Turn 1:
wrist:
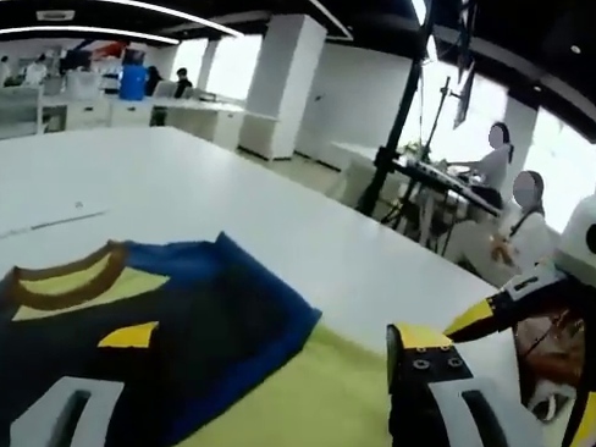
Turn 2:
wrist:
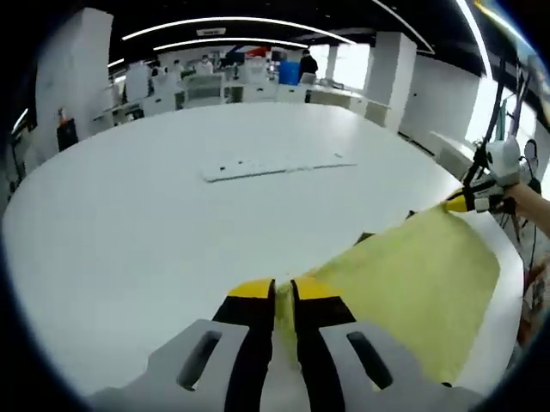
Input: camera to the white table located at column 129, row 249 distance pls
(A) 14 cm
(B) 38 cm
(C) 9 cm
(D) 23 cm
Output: A
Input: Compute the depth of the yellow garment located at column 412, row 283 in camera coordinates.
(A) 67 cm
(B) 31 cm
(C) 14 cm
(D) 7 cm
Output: C
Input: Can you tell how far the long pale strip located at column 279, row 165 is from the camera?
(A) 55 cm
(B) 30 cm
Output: B
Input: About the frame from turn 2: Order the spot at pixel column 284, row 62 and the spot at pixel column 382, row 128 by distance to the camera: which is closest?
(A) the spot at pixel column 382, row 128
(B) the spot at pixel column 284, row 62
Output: A
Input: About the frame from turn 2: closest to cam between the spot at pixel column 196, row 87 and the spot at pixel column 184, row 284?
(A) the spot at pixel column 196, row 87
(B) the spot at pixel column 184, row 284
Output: B
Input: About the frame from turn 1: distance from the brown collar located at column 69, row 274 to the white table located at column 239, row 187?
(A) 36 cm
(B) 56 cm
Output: A
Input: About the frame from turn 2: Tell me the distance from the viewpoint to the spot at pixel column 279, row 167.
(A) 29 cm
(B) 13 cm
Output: A
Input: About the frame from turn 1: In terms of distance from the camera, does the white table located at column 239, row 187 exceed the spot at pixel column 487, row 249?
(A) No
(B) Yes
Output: A
